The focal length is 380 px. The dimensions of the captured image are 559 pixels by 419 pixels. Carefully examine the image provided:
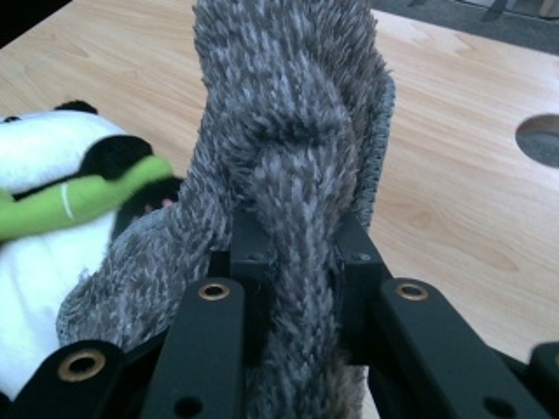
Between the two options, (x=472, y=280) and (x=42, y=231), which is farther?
(x=472, y=280)

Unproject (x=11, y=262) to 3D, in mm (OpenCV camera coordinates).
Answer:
(-104, 21, 142)

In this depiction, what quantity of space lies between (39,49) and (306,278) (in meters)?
0.49

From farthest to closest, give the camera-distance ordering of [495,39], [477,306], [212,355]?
[495,39], [477,306], [212,355]

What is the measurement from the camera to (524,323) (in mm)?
208

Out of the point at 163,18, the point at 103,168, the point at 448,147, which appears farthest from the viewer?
the point at 163,18

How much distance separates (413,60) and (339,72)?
26.4 centimetres

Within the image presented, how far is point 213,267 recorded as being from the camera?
0.277ft

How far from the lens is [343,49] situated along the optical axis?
0.10 m

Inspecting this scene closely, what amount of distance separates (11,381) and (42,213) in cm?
6.2

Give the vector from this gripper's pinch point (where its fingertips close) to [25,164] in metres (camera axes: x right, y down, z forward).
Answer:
(-0.122, -0.027, 0.058)

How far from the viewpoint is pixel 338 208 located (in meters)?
0.09

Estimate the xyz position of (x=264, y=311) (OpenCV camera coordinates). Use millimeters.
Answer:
(-3, 21, 79)

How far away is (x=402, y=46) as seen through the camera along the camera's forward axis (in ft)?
1.12

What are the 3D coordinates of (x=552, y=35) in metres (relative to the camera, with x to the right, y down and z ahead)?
(0.863, -0.550, 1.241)

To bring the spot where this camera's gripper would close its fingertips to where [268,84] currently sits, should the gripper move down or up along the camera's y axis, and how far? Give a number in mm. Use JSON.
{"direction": "up", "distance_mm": 35}

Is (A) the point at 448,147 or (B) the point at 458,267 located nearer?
(B) the point at 458,267

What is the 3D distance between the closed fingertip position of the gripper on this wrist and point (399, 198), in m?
0.17

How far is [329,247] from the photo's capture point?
84 mm

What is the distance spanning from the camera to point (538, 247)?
9.03 inches

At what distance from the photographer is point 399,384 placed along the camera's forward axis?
0.212 ft

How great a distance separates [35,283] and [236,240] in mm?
102

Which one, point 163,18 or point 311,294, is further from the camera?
point 163,18

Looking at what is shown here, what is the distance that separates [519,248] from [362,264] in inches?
7.78

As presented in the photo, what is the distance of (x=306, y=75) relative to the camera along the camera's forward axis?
8.8 centimetres

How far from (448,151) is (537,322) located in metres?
0.12

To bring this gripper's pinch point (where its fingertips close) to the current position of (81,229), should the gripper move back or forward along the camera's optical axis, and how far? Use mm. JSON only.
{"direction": "forward", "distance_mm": 37}
